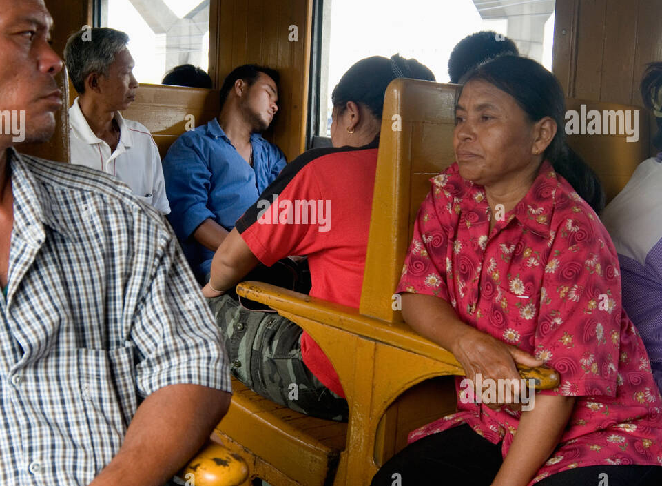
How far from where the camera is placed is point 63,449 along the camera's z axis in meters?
1.17

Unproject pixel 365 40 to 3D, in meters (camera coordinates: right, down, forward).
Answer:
(0.20, -1.20, 4.50)

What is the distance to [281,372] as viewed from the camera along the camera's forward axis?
2.19 meters

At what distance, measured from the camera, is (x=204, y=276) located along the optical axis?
3.40 m

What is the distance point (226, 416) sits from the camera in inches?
90.0

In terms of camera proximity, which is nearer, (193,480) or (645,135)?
(193,480)

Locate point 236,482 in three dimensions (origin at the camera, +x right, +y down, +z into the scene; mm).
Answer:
(-145, 366, 1152)

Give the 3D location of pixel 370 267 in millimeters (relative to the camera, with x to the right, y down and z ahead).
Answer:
(102, 62, 1955)

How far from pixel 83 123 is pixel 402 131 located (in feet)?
6.30

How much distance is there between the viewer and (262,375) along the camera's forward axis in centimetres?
225

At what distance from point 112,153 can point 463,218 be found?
2034 mm

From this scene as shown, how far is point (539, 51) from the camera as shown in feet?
12.4

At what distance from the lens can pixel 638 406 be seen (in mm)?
1657

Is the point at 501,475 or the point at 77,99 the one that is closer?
the point at 501,475

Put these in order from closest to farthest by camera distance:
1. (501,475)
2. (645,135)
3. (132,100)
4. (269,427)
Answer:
(501,475), (269,427), (645,135), (132,100)

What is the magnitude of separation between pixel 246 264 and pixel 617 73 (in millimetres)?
2177

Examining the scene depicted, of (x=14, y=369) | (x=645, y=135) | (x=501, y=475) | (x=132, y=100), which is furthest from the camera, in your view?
(x=132, y=100)

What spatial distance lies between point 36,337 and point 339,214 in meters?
1.11

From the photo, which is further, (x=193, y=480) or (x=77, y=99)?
(x=77, y=99)

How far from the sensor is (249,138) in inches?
164

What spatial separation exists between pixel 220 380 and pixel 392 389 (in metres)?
0.63

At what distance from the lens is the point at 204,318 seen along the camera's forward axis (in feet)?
4.41

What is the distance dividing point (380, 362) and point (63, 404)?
855 mm
